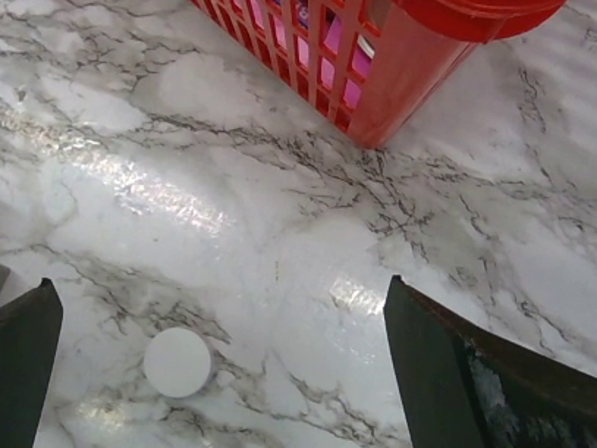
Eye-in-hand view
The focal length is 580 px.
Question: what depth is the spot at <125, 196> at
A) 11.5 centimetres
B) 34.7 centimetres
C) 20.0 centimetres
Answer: B)

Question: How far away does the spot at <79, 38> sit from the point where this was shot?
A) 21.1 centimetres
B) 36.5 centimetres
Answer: B)

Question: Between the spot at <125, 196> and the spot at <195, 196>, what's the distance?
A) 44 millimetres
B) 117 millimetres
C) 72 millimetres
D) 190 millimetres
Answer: A)

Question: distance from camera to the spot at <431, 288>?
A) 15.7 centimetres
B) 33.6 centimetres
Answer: B)

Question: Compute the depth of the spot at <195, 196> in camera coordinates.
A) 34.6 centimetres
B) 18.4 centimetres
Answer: A)

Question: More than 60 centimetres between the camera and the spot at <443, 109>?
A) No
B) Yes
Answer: A)

